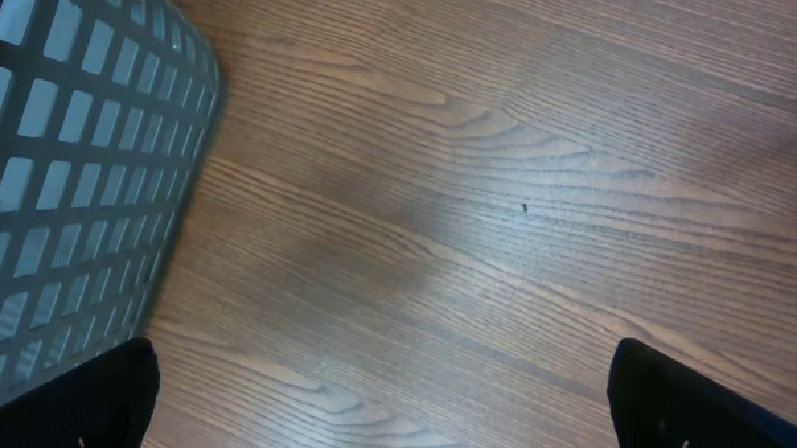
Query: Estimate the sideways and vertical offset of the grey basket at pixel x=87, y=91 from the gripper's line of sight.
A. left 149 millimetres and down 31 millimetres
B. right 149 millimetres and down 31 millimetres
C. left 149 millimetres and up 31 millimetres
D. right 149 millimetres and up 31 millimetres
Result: C.
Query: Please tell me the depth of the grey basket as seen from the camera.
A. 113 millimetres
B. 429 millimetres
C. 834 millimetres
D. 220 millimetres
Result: D.
